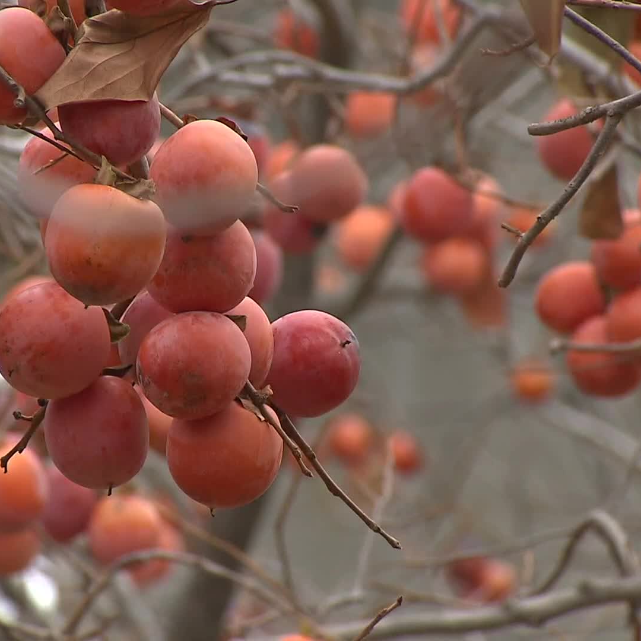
To grasp the curled dry leaf located at (602, 206), what opening width is needed? Report lengths in centimetres. A rough figure will do. Return JSON.
Answer:
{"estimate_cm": 3}
How long is the thin twig located at (562, 199), measured along its longest visible side? Report lengths in centimetres. A rough figure will do. Return JSON.
Answer:
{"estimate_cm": 11}
depth from camera for the curled dry leaf located at (602, 206)
Report lengths in centimetres. A rough figure will do. Return JSON.
Answer:
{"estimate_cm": 126}
Q: distance between the curled dry leaf located at (602, 206) and the thin twig located at (562, 199)? Report lengths in centimetres. A rough figure will do. Return JSON.
Answer:
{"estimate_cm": 40}
How far is the thin twig located at (562, 199) from where the picture was taken? Report lengths in centimetres. A rough figure will do. Return JSON.
Answer:
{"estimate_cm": 86}
